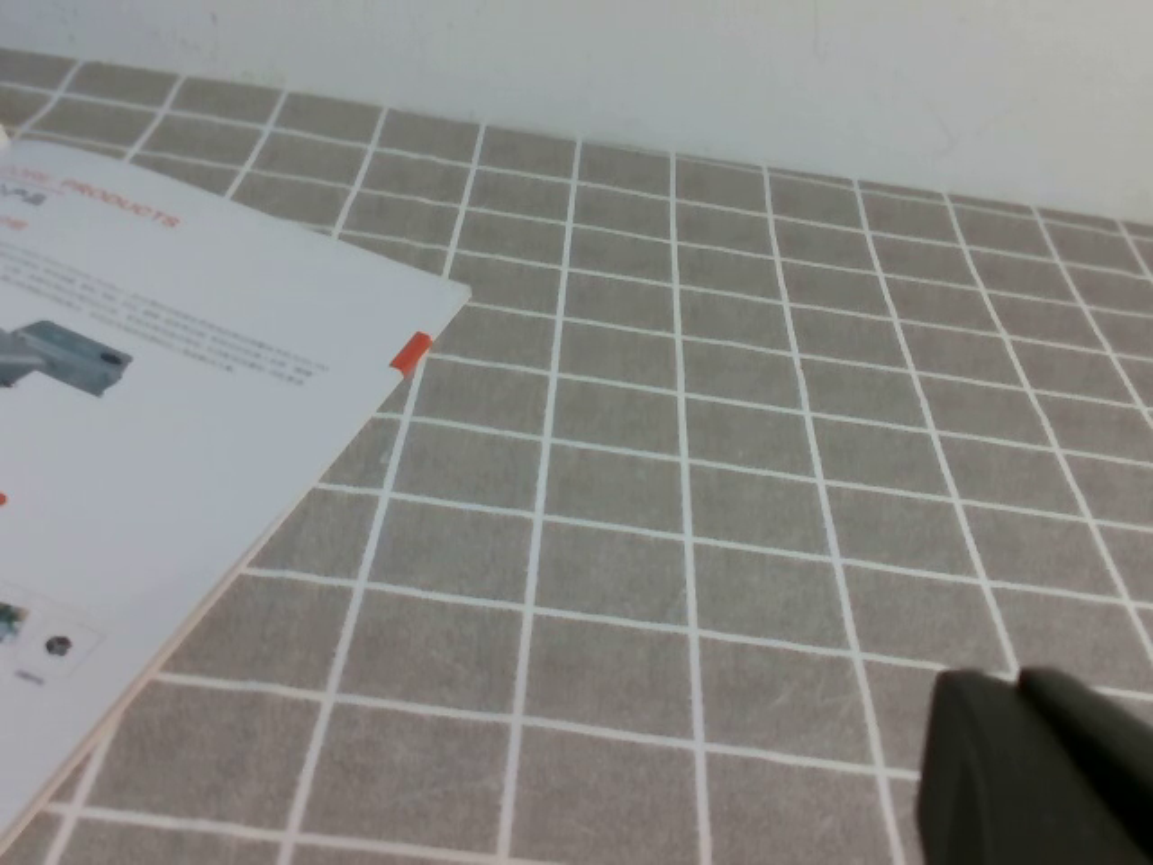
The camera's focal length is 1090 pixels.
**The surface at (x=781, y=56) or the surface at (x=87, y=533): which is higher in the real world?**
The surface at (x=781, y=56).

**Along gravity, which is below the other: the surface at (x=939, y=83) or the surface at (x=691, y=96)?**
The surface at (x=691, y=96).

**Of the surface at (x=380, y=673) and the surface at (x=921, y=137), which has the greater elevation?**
The surface at (x=921, y=137).

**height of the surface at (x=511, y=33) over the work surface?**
4.5 centimeters.

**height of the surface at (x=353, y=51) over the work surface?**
2.4 centimeters.

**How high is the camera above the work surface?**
23.5 centimeters.

